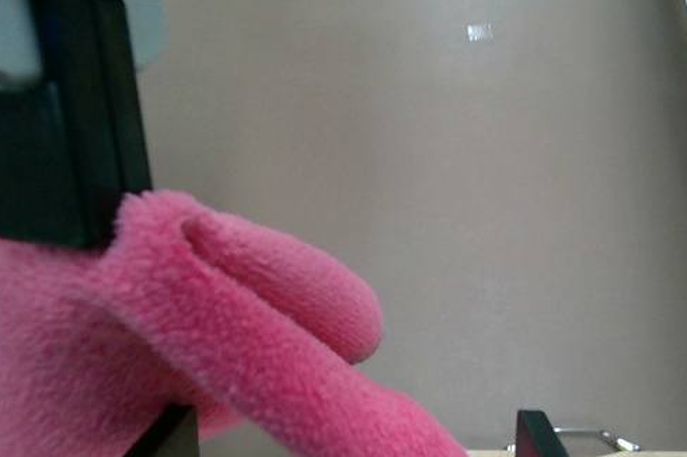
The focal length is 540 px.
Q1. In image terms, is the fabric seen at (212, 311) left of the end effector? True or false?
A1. True

